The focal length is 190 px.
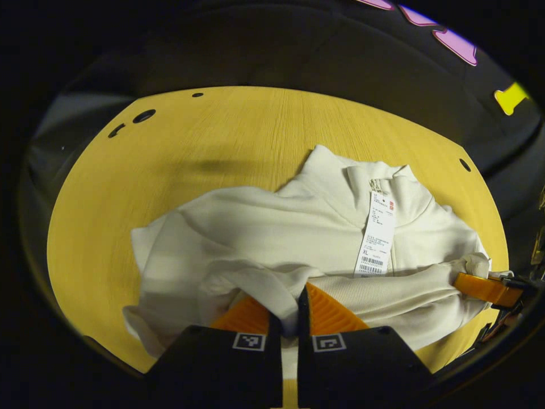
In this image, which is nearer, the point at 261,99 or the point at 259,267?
the point at 259,267

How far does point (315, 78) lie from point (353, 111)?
0.393 feet

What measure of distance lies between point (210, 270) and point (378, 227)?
17.7cm

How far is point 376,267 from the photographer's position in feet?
0.51

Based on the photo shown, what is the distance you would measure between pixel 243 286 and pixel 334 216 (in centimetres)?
11.7

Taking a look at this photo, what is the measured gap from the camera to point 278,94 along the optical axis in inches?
12.68

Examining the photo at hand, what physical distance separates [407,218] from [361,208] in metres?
0.07

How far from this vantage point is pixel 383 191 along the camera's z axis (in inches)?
7.86

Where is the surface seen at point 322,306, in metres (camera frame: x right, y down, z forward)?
(0.029, 0.073, 0.094)

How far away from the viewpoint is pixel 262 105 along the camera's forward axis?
29.3 centimetres

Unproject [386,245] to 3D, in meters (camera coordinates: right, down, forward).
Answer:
(0.125, 0.051, 0.167)

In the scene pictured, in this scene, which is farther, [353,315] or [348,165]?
[348,165]

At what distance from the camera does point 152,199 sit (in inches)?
7.57

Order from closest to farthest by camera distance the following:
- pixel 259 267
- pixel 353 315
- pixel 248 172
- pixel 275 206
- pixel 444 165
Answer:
pixel 353 315, pixel 259 267, pixel 275 206, pixel 248 172, pixel 444 165

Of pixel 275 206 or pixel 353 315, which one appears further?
pixel 275 206

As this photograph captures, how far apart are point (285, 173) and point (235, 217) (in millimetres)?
90

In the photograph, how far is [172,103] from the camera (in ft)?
1.00

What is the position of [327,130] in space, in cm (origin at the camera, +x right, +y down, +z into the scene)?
(8.8, -14.0, 26.8)

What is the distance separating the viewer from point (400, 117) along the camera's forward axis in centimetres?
34.0

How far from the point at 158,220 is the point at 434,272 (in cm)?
31.0

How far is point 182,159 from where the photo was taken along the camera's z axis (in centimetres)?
22.3

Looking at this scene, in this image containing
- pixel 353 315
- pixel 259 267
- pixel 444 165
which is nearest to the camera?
pixel 353 315

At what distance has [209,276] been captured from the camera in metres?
0.13
